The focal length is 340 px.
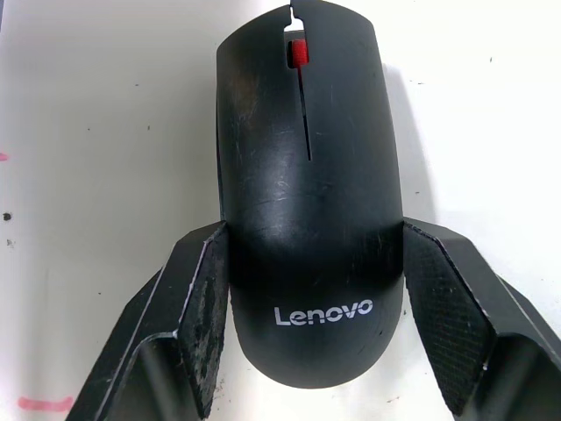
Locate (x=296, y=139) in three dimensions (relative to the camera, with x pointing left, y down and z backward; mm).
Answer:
(-5, -17, -90)

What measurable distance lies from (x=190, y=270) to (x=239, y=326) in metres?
0.036

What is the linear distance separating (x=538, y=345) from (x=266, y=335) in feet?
0.188

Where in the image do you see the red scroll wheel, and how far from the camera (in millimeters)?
[300, 53], 93 millimeters

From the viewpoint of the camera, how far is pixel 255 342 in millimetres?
90

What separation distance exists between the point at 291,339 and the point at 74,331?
92 mm

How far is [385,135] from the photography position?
0.328 feet

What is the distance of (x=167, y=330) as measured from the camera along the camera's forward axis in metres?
0.056

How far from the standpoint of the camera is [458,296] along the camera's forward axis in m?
0.063

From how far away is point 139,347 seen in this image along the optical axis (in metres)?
0.054

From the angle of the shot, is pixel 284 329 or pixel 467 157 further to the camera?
pixel 467 157

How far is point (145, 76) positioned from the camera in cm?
12.9

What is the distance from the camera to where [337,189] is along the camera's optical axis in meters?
0.087

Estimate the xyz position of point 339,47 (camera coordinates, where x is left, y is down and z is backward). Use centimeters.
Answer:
(-1.8, -4.5, -9.6)

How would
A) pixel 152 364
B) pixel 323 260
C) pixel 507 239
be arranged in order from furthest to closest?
pixel 507 239 → pixel 323 260 → pixel 152 364

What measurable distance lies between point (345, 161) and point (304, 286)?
0.034m

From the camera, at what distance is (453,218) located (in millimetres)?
122

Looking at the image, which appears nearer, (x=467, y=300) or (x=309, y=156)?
(x=467, y=300)
